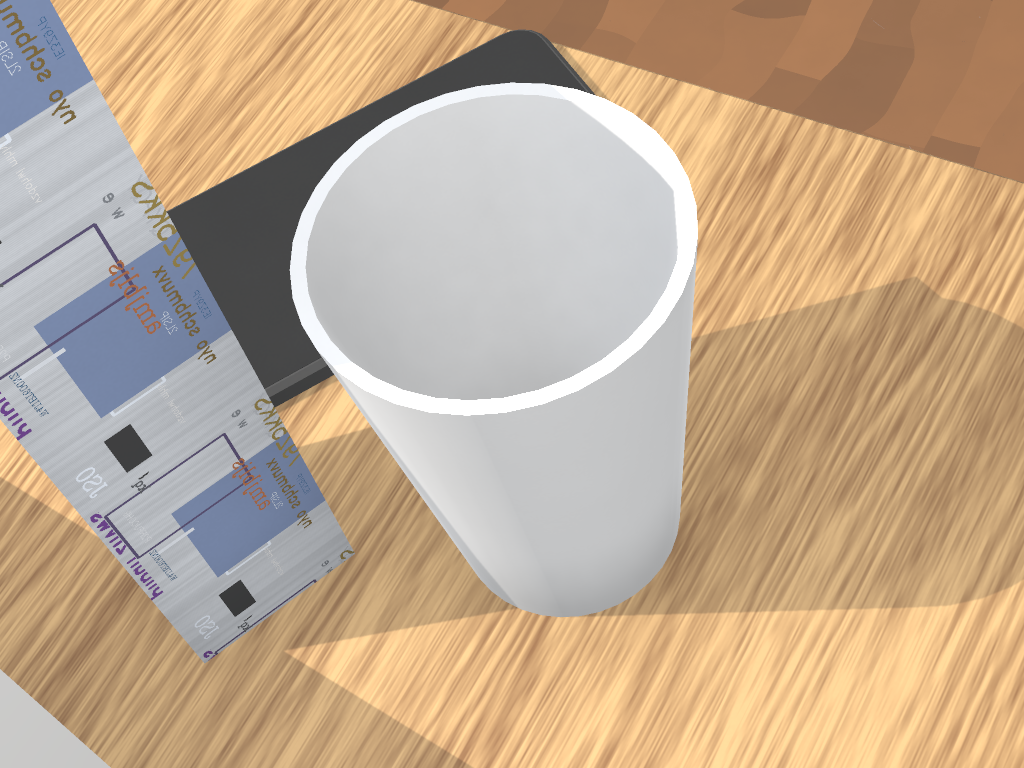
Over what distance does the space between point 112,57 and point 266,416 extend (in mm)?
208

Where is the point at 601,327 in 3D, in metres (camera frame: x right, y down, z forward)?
(0.020, -0.013, 0.357)

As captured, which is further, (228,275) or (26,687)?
(228,275)

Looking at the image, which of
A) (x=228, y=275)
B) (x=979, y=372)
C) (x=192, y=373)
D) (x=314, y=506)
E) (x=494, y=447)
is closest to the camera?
(x=494, y=447)

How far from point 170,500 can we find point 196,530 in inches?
0.57

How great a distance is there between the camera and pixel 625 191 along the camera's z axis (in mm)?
315

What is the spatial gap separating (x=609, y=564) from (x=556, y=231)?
72 millimetres

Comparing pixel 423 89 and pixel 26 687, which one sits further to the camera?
pixel 423 89

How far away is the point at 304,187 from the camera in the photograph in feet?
1.443

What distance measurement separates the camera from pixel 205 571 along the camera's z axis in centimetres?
35.1

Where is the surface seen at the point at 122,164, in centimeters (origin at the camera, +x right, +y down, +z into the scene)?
(-6.4, -3.6, 26.1)

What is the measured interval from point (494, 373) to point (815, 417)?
3.12 inches

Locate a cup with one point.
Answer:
[511,301]

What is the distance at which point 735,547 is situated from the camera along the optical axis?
370 mm

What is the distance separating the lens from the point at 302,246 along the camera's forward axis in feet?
0.974

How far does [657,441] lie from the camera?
0.311m

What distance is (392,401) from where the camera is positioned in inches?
10.83

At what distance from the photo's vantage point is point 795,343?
1.303 ft
